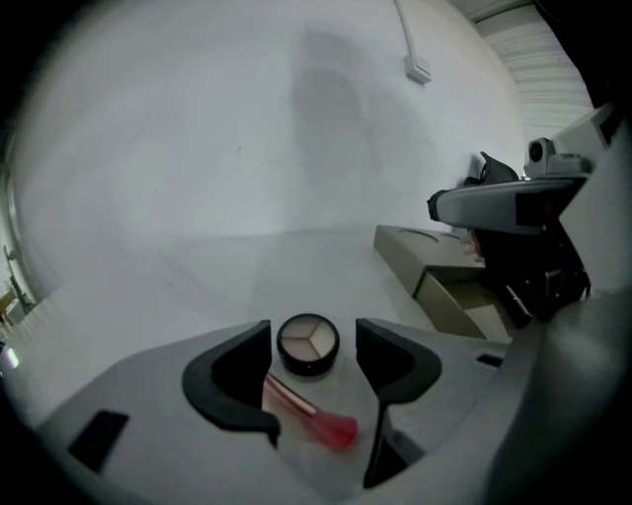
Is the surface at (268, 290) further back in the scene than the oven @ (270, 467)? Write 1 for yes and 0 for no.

The camera can't see the oven from here.

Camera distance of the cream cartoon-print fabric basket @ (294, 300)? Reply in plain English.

There isn't a cream cartoon-print fabric basket in this view.

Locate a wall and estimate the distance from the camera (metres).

(247, 117), 0.259 m

